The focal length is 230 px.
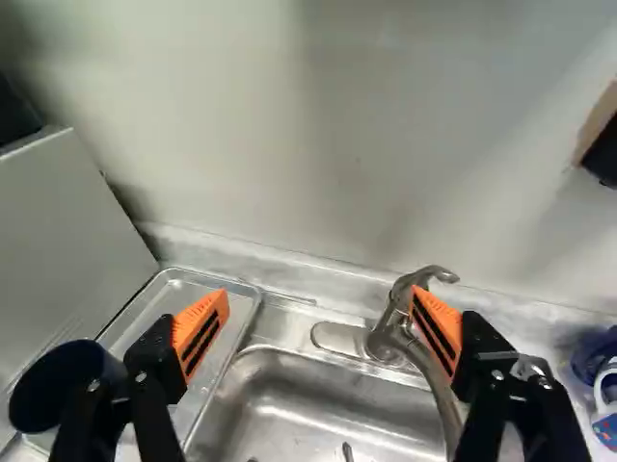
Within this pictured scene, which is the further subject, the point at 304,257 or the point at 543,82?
the point at 304,257

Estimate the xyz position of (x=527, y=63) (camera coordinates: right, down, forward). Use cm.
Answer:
(20.1, -17.0, 21.1)

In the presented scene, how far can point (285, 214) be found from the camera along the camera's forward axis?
1.321 ft

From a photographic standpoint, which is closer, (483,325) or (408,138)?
(483,325)

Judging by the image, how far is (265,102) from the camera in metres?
0.29

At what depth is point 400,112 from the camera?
0.26 meters

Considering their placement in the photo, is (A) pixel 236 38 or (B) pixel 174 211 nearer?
(A) pixel 236 38

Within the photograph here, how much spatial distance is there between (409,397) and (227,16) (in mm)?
610

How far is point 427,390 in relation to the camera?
0.39 m

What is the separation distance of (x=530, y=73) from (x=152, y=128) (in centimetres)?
48.1

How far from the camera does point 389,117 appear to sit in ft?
0.88

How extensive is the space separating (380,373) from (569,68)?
455mm

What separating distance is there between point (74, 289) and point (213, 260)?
0.21 metres

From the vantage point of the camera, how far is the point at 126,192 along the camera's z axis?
0.46 m

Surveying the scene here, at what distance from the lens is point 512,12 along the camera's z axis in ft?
0.62

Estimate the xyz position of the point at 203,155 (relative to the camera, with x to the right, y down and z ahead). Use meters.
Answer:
(-0.178, -0.135, 0.362)

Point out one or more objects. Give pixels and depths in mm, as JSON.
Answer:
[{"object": "tray", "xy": [181, 292], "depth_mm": 494}]

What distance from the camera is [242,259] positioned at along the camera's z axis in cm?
47.7
